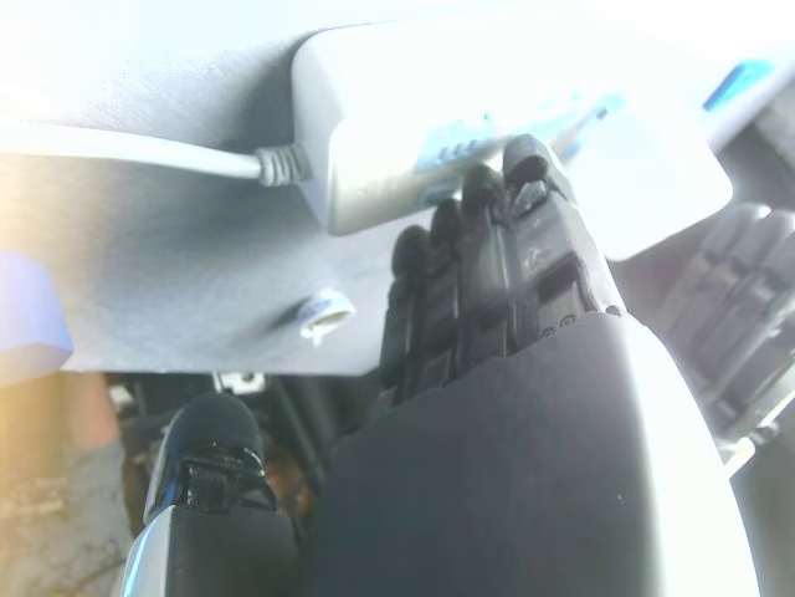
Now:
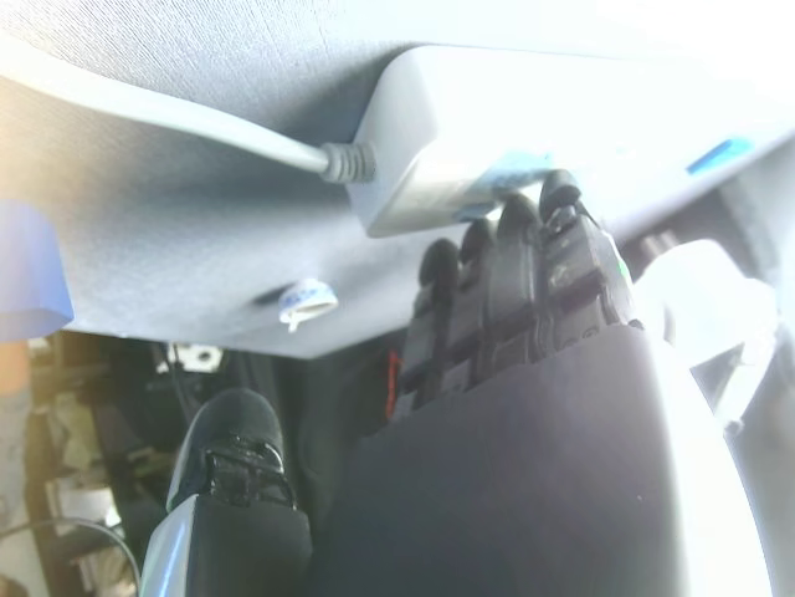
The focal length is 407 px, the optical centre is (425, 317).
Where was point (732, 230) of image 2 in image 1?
[781, 167]
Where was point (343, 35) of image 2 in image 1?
[244, 30]
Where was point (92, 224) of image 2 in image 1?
[86, 264]
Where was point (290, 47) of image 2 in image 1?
[196, 54]
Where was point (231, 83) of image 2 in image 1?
[155, 102]
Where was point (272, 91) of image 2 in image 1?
[198, 101]
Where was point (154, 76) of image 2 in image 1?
[80, 109]
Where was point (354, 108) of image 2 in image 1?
[288, 103]
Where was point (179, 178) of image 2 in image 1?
[147, 206]
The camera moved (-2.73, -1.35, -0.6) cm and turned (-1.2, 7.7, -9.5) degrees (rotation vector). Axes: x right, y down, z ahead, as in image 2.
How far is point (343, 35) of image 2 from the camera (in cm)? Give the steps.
Match in image 1: (244, 30)
Lens distortion: small
Without the rotation = (244, 30) rotated by (1.2, -7.7, 9.5) degrees = (227, -35)
Disparity in x = 227 - 343 = -116 px
Pixels from centre = 227 - 425 = -198 px
Depth = (focal length * move right - pixels from centre * move ahead) / disparity = (407 * (-2.73) - (-198) * (-0.6)) / (-116) = (-1111.11 - 118.8) / (-116) = -1229.91 / (-116) = 10.6 cm
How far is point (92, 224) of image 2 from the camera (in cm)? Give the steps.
Match in image 1: (86, 264)
Lens distortion: small
Without the rotation = (86, 264) rotated by (1.2, -7.7, 9.5) degrees = (-4, 180)
Disparity in x = -4 - 92 = -96 px
Pixels from centre = -4 - 425 = -429 px
Depth = (focal length * move right - pixels from centre * move ahead) / disparity = (407 * (-2.73) - (-429) * (-0.6)) / (-96) = (-1111.11 - 257.4) / (-96) = -1368.51 / (-96) = 14.3 cm
